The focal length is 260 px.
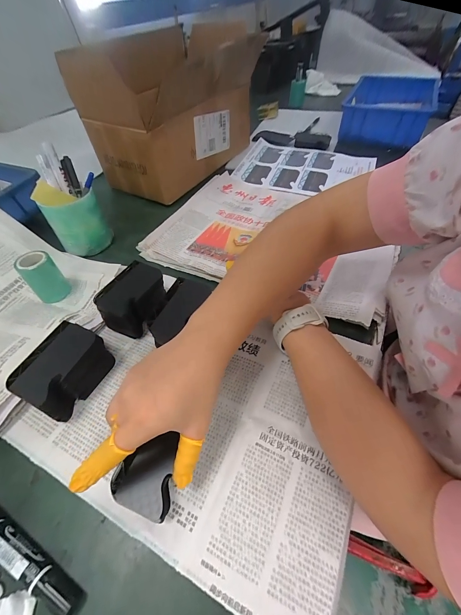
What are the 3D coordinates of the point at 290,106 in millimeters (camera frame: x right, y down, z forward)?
(193, -640, 829)

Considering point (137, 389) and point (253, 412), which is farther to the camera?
point (253, 412)

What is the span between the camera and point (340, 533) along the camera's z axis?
8.53 inches

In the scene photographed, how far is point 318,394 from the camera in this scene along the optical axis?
23.8cm

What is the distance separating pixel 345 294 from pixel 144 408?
0.945 ft

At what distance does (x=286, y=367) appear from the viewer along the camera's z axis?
0.31 meters

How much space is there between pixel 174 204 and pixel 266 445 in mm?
465

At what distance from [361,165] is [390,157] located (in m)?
0.09

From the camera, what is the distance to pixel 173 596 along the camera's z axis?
19.9cm

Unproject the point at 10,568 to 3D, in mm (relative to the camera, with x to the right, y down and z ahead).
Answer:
(-168, 199, 198)

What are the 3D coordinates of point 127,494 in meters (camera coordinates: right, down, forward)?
(-0.088, 0.160, 0.222)

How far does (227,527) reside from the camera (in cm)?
22.0

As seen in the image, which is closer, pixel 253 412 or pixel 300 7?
pixel 253 412

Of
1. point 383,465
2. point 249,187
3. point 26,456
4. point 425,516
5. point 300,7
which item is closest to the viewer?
point 425,516

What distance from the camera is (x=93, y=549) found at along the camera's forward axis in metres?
0.22

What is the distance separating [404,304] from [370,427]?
0.416ft

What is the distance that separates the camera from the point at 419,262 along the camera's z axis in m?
0.27

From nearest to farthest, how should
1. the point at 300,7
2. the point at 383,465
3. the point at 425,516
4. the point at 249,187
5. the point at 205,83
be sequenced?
the point at 425,516
the point at 383,465
the point at 205,83
the point at 249,187
the point at 300,7

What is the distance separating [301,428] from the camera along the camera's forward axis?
26.7 cm

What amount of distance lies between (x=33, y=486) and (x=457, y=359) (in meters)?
0.39

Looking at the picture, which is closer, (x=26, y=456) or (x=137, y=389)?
(x=137, y=389)

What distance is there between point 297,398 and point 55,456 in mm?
255

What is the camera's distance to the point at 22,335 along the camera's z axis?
33.1cm
